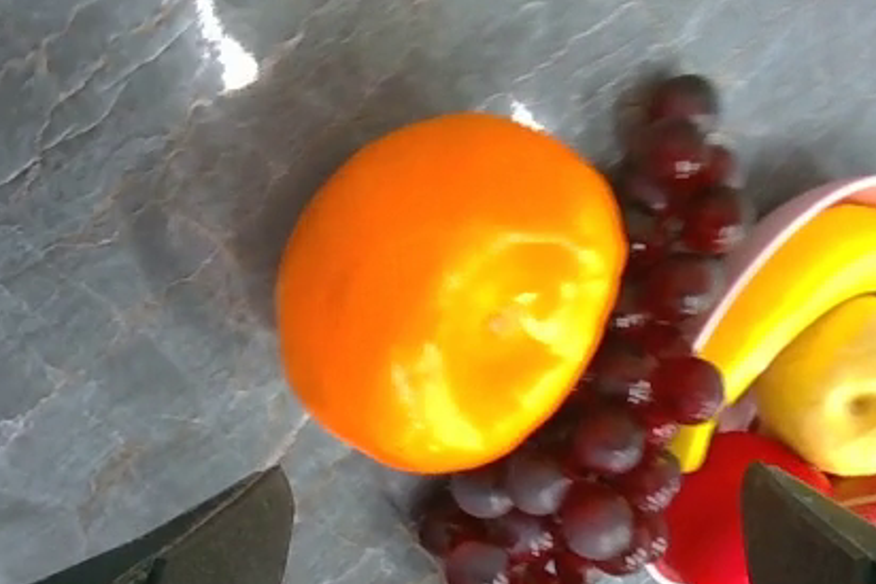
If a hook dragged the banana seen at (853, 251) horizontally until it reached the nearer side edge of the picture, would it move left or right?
right

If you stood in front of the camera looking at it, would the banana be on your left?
yes

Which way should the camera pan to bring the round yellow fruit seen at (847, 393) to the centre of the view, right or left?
right

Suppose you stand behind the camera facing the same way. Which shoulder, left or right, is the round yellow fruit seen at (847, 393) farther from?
left

